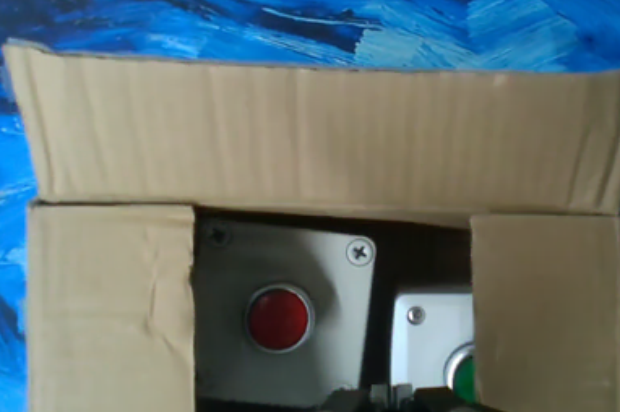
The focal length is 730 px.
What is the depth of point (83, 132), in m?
0.240
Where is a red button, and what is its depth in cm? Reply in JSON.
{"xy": [279, 309], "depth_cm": 29.7}
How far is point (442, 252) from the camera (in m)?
0.379
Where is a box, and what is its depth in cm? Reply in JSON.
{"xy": [492, 153], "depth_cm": 24.5}
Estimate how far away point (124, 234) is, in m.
0.252
